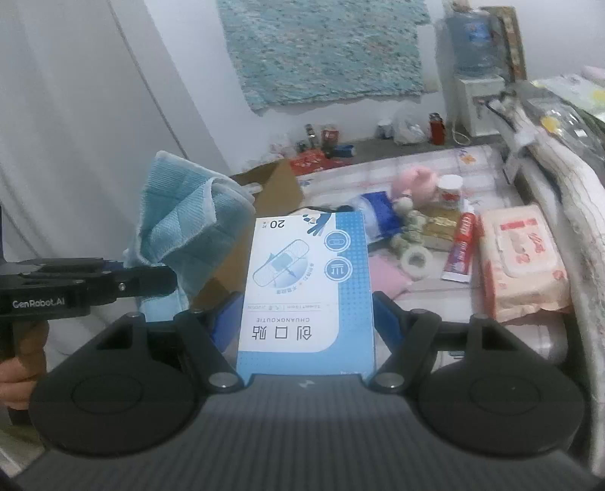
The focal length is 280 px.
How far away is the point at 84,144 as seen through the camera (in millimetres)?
1098

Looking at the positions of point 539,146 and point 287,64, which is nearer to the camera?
point 539,146

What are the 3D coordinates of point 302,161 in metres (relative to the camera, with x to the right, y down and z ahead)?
(-0.010, -0.434, 1.636)

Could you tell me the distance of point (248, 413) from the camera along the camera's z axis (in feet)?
0.168

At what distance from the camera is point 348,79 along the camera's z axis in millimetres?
1676

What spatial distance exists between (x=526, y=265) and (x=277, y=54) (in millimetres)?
1934

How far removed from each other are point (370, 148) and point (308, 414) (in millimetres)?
1879

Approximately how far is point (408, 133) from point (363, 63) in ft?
1.803

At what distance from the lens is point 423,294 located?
1.152ft

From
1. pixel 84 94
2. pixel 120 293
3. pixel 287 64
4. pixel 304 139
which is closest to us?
pixel 120 293

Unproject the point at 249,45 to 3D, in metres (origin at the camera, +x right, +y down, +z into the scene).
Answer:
(-0.381, -1.321, 1.631)

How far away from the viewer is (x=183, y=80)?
141.3cm

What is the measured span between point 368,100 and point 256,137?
0.869 metres

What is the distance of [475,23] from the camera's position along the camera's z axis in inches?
39.44

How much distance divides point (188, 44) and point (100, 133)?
81.3 centimetres

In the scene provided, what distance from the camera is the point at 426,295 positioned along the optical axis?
1.142ft

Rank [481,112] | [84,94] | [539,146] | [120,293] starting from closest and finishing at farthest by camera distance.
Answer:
[120,293], [539,146], [84,94], [481,112]

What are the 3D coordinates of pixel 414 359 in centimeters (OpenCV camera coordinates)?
(3.1, 3.5, 7.0)

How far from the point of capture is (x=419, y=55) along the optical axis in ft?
4.652

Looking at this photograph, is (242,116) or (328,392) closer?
(328,392)

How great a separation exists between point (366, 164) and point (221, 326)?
0.626 m

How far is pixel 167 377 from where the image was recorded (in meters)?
0.058
